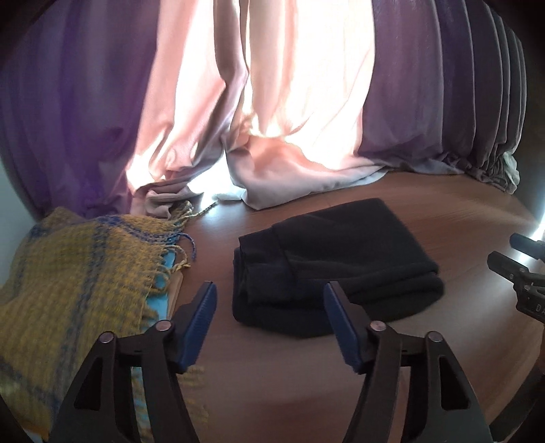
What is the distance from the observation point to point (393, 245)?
0.255 m

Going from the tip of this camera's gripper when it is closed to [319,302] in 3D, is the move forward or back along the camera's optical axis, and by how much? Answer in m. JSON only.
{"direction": "forward", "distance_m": 0.088}

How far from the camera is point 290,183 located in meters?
0.407

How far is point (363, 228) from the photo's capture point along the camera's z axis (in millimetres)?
275

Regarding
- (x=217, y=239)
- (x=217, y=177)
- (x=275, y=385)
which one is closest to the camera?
(x=275, y=385)

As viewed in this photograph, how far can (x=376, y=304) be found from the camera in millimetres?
219

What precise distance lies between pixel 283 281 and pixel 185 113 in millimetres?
335

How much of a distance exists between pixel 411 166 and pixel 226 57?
545mm

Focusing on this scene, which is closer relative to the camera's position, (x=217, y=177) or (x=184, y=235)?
(x=184, y=235)

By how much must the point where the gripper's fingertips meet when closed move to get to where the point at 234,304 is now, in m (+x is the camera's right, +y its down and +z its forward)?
(-0.042, 0.047, 0.103)

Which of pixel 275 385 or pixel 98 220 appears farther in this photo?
pixel 98 220

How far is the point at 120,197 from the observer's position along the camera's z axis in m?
0.385

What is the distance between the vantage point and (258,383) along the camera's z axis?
200mm

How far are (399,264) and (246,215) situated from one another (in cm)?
28.9

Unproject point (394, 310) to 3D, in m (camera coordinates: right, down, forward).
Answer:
(0.153, 0.094, 0.217)

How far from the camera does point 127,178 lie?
0.383m

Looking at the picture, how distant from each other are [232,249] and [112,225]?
231 millimetres

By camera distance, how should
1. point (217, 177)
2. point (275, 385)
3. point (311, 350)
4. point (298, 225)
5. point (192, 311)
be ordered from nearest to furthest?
point (192, 311) < point (275, 385) < point (311, 350) < point (298, 225) < point (217, 177)

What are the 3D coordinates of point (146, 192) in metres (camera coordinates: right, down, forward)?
(-0.294, -0.098, 0.430)

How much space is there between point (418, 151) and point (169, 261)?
67.4cm

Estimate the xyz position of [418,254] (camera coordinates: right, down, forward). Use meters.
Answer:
(0.201, 0.028, 0.239)

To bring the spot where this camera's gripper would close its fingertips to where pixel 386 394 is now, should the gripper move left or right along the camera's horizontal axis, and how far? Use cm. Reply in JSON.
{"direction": "right", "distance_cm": 3.2}

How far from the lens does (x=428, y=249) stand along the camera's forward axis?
30.6 cm

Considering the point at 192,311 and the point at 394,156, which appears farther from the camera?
the point at 394,156

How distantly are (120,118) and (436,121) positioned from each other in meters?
0.700

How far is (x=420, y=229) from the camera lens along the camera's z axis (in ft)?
1.123

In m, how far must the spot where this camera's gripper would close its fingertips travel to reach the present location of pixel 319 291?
0.102
